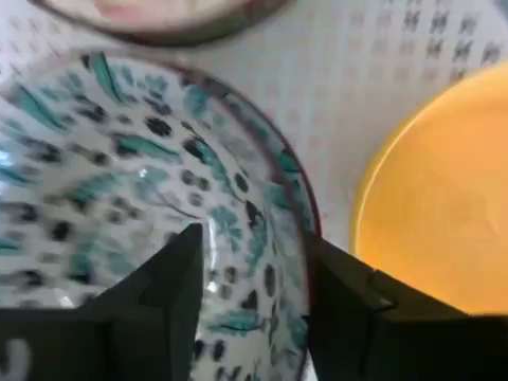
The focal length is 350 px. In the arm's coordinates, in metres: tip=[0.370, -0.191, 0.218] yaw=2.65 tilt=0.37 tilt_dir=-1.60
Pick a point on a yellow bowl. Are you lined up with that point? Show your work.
Yellow bowl: pixel (451, 218)
Spot straight below the gripper: (254, 228)
Error right in the image: about 0.083 m
Error up in the image: about 0.006 m
Image right, in the arm's axes = (cos(yaw), sin(yaw)) = (cos(2.65), sin(2.65)) = (-0.882, 0.472)
Image up, in the arm's axes = (-sin(yaw), cos(yaw)) = (-0.472, -0.882)
Move = error right * image right + error up * image up = 0.083 * (-0.882, 0.472) + 0.006 * (-0.472, -0.882) = (-0.076, 0.034) m
Target = tip + move = (0.370, -0.191) + (-0.076, 0.034) = (0.294, -0.157) m
Length of the move = sqrt((-0.076)^2 + 0.034^2) = 0.083 m
Lined up (within 0.02 m)? 0.083 >= 0.02, so no
